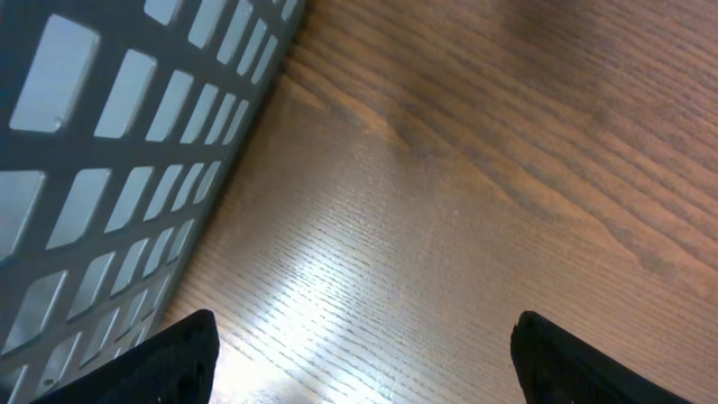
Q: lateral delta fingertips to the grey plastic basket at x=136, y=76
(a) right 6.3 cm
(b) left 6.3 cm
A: (b)
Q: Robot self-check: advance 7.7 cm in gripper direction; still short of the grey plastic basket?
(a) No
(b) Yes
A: (a)
